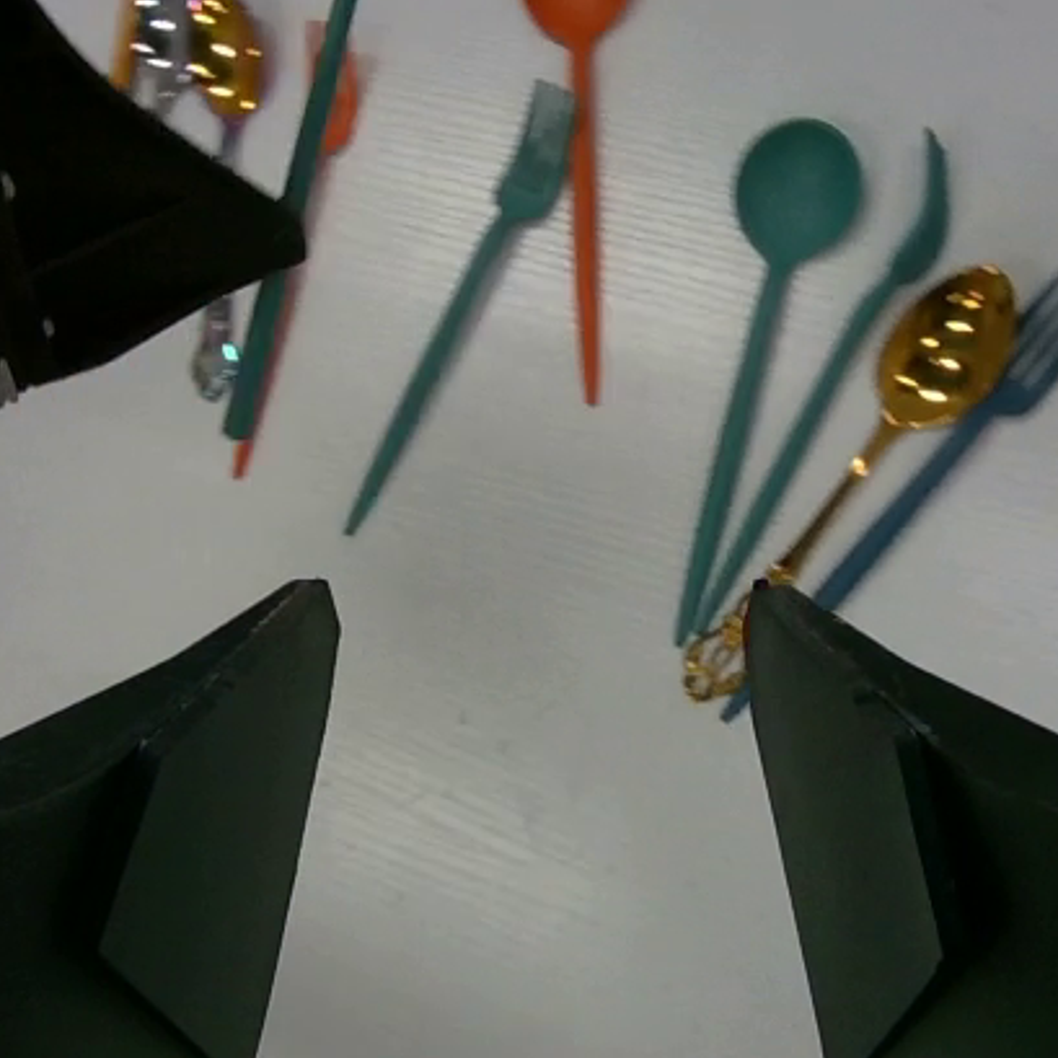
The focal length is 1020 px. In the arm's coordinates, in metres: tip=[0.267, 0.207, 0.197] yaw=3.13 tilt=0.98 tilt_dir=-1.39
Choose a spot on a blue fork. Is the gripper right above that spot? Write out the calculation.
Blue fork: at (994, 407)
Spot straight below the gripper: (711, 578)
Error right in the image ≈ 0.089 m
Error up in the image ≈ 0.052 m
Image right, in the arm's axes = (cos(yaw), sin(yaw)) = (cos(3.13), sin(3.13)) = (-1.000, 0.012)
Image up, in the arm's axes = (-sin(yaw), cos(yaw)) = (-0.012, -1.000)
Move = error right · image right + error up · image up = 0.089 · (-1.000, 0.012) + 0.052 · (-0.012, -1.000) = (-0.090, -0.051) m
New position = tip + move = (0.267, 0.207) + (-0.090, -0.051) = (0.177, 0.156) m
Length of the move = √((-0.090)² + (-0.051)²) = 0.103 m
Lined up (within 0.02 m)? 0.103 ≥ 0.02, so no
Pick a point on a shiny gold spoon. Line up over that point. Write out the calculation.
Shiny gold spoon: at (893, 415)
Spot straight below the gripper: (711, 578)
Error right in the image ≈ 0.059 m
Error up in the image ≈ 0.051 m
Image right, in the arm's axes = (cos(yaw), sin(yaw)) = (cos(3.13), sin(3.13)) = (-1.000, 0.012)
Image up, in the arm's axes = (-sin(yaw), cos(yaw)) = (-0.012, -1.000)
Move = error right · image right + error up · image up = 0.059 · (-1.000, 0.012) + 0.051 · (-0.012, -1.000) = (-0.060, -0.050) m
New position = tip + move = (0.267, 0.207) + (-0.060, -0.050) = (0.207, 0.157) m
Length of the move = √((-0.060)² + (-0.050)²) = 0.078 m
Lined up before the move (within 0.02 m)? 0.078 ≥ 0.02, so no
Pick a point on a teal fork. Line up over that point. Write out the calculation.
Teal fork: at (469, 311)
Spot straight below the gripper: (711, 578)
Error right in the image ≈ -0.085 m
Error up in the image ≈ 0.097 m
Image right, in the arm's axes = (cos(yaw), sin(yaw)) = (cos(3.13), sin(3.13)) = (-1.000, 0.012)
Image up, in the arm's axes = (-sin(yaw), cos(yaw)) = (-0.012, -1.000)
Move = error right · image right + error up · image up = -0.085 · (-1.000, 0.012) + 0.097 · (-0.012, -1.000) = (0.084, -0.098) m
New position = tip + move = (0.267, 0.207) + (0.084, -0.098) = (0.351, 0.109) m
Length of the move = √(0.084² + (-0.098)²) = 0.129 m
Lined up before the move (within 0.02 m)? 0.129 ≥ 0.02, so no
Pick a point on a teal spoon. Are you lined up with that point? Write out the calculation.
Teal spoon: at (764, 337)
Spot straight below the gripper: (711, 578)
Error right in the image ≈ 0.020 m
Error up in the image ≈ 0.079 m
Image right, in the arm's axes = (cos(yaw), sin(yaw)) = (cos(3.13), sin(3.13)) = (-1.000, 0.012)
Image up, in the arm's axes = (-sin(yaw), cos(yaw)) = (-0.012, -1.000)
Move = error right · image right + error up · image up = 0.020 · (-1.000, 0.012) + 0.079 · (-0.012, -1.000) = (-0.021, -0.079) m
New position = tip + move = (0.267, 0.207) + (-0.021, -0.079) = (0.246, 0.128) m
Length of the move = √((-0.021)² + (-0.079)²) = 0.082 m
Lined up (within 0.02 m)? 0.082 ≥ 0.02, so no
